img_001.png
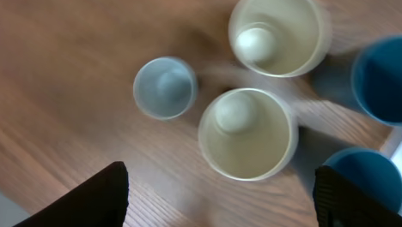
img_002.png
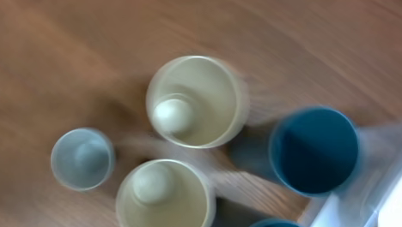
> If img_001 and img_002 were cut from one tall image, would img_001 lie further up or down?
Down
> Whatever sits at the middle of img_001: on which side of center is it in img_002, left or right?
Left
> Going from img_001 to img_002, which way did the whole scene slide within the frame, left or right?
Left
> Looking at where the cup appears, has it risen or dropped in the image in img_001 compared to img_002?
Risen
